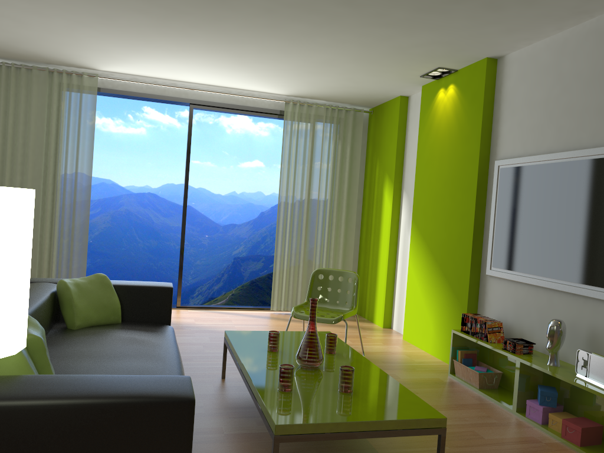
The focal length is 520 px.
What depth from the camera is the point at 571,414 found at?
10.6 ft

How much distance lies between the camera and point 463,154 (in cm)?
459

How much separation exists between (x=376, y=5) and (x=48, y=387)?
297cm

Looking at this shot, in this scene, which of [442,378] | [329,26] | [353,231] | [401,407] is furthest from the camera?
[353,231]

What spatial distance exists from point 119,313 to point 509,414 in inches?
107

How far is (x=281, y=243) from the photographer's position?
6.35 metres

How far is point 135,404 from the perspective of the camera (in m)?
1.61

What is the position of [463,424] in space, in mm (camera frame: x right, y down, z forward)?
(1001, 1227, 3233)

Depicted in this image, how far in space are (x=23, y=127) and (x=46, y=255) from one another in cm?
138

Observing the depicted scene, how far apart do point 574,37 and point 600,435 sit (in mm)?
2548

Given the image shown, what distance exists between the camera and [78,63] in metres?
5.48

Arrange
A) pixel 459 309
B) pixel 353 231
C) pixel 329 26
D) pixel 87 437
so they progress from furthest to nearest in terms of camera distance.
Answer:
1. pixel 353 231
2. pixel 459 309
3. pixel 329 26
4. pixel 87 437

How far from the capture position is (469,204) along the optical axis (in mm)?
4450

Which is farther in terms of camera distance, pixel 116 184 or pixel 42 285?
pixel 116 184

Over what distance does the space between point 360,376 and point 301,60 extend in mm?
3032

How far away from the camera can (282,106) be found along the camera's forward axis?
21.1ft

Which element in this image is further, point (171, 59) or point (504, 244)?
point (171, 59)

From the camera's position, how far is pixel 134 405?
5.29 feet

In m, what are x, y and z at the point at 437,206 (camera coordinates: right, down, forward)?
(1.29, -0.19, 4.95)

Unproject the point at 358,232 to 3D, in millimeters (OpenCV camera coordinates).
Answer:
(729, 73, 6769)

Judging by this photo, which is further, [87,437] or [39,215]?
[39,215]

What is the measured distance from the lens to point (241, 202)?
12.5 meters

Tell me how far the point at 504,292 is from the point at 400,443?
173cm
